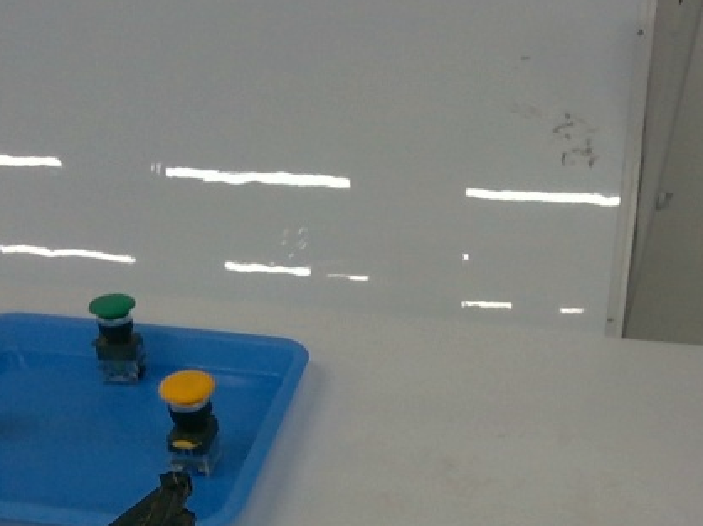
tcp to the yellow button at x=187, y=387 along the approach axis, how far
32.2 cm
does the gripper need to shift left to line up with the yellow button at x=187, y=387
Yes
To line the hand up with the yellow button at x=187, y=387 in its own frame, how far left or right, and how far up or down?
Left 16.5 cm; down 18.7 cm
